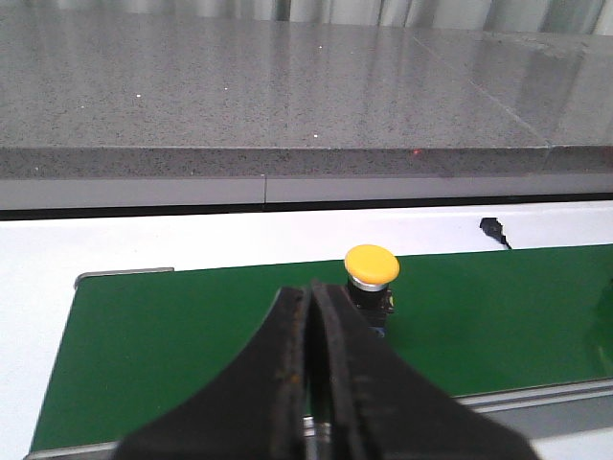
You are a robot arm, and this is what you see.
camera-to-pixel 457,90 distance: 788 millimetres
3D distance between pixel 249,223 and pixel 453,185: 282 millimetres
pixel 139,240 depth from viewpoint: 550 millimetres
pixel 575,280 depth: 449 millimetres
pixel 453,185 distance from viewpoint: 646 millimetres
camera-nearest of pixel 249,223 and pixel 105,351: Pixel 105,351
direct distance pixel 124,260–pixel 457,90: 582 millimetres
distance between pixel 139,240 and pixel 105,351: 228 millimetres
